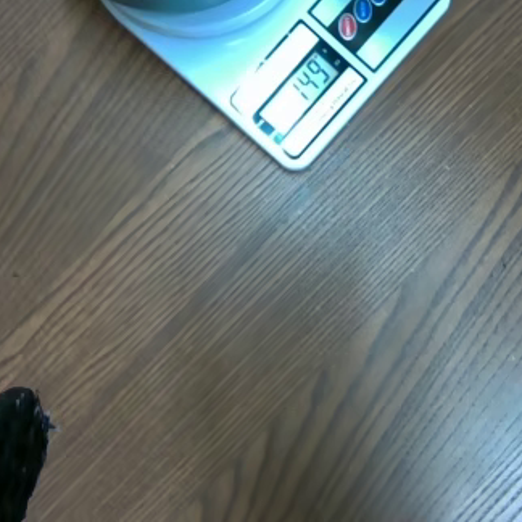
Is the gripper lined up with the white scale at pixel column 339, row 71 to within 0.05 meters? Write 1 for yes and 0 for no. 1
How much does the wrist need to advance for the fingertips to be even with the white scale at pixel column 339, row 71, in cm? Looks like 26.3 centimeters.
